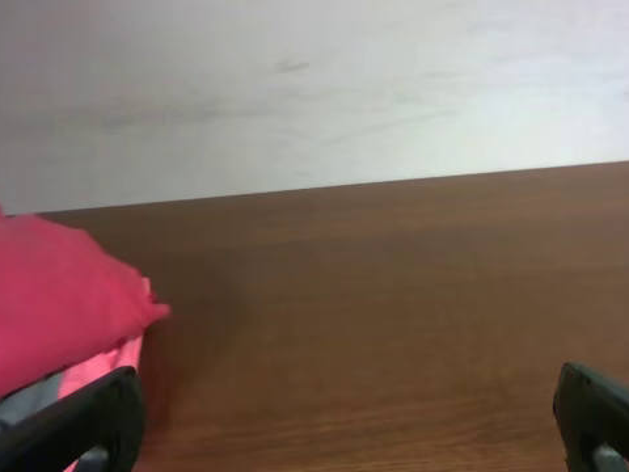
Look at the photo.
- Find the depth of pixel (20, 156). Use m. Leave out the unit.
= 0.621
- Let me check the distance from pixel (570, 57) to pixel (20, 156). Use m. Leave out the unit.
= 0.756
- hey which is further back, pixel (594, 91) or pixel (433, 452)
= pixel (594, 91)
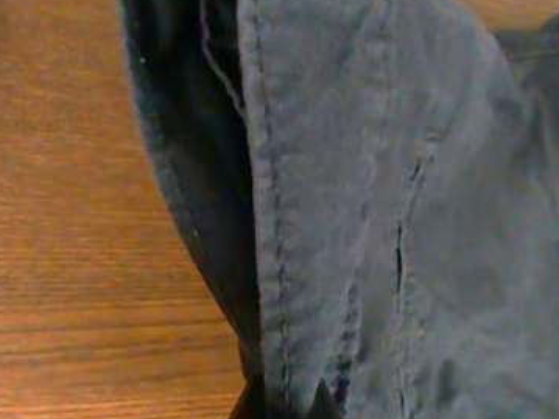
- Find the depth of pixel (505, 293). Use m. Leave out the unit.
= 0.264
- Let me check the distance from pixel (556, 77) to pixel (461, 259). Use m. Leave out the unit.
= 0.138
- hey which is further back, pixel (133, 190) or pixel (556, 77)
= pixel (556, 77)
